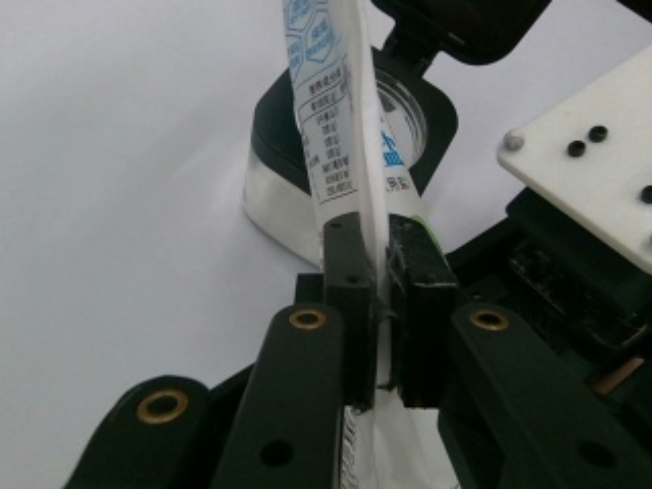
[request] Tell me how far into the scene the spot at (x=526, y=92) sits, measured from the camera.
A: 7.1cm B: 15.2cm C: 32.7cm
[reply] C
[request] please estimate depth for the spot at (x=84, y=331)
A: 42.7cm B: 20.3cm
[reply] B
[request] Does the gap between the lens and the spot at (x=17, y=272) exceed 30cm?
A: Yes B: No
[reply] B
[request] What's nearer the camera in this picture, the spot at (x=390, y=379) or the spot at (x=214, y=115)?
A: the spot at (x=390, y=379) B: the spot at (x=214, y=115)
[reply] A
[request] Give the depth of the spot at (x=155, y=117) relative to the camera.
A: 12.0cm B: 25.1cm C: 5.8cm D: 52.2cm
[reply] B
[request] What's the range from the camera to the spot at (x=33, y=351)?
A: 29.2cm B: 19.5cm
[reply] B
